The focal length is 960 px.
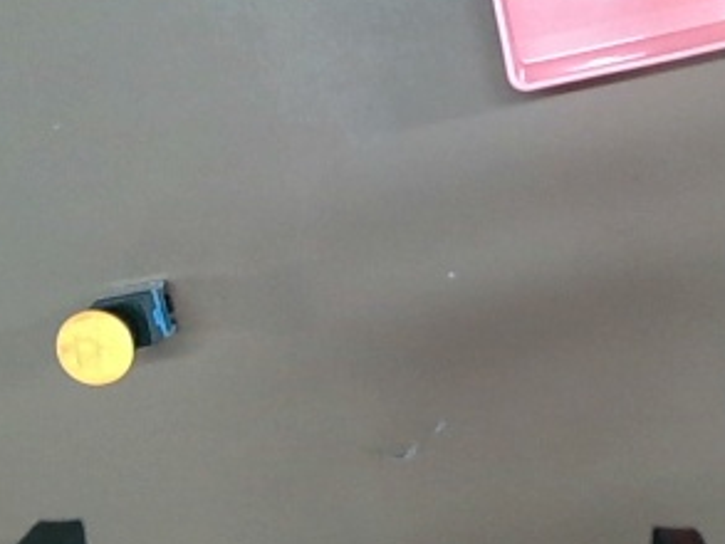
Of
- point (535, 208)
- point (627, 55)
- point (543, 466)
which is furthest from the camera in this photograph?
point (543, 466)

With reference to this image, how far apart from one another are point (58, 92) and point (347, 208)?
17.5 cm

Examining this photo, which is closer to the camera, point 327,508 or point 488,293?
point 488,293

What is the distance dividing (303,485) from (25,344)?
18.3cm

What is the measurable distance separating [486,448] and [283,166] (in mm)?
203

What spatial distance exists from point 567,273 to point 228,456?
0.749ft

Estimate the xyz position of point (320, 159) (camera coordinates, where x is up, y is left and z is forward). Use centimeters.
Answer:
(6.4, 2.3, 53.9)

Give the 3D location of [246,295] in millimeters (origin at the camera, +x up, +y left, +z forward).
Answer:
(-13, 66, 562)

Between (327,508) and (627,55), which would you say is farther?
(327,508)

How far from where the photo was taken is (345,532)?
1.936ft

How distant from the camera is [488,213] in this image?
0.54 metres

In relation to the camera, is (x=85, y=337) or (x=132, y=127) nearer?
(x=85, y=337)

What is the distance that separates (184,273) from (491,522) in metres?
0.23

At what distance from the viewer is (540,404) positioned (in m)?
0.56

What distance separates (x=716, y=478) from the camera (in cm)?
55.8

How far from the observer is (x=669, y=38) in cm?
49.6

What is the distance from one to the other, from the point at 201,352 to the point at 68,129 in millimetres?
148

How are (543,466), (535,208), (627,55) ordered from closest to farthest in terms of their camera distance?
(627,55), (535,208), (543,466)

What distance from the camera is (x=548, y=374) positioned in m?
0.55

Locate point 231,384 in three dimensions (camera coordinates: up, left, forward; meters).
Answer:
(-0.065, 0.076, 0.576)

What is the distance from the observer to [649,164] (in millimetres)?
520

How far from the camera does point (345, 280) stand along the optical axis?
0.55 metres

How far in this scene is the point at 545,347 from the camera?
1.806 feet
